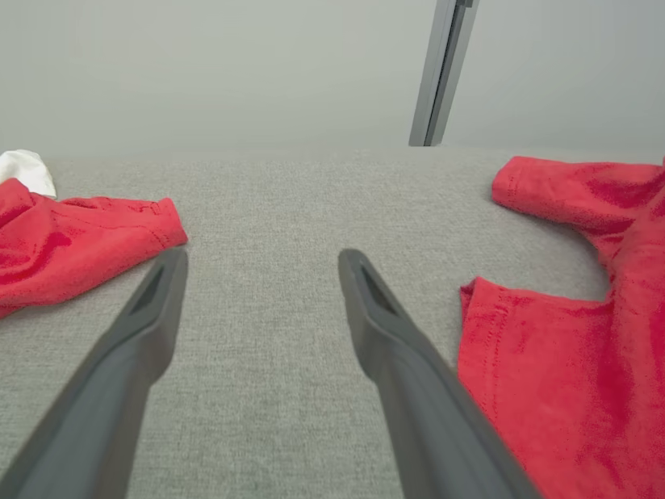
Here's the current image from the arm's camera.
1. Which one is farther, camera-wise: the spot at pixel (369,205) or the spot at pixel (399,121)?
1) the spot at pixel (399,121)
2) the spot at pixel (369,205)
1)
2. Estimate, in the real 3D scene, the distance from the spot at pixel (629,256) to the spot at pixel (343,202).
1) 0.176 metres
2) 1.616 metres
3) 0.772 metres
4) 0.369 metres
1)
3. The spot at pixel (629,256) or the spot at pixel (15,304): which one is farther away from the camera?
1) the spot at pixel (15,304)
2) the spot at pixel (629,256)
2)
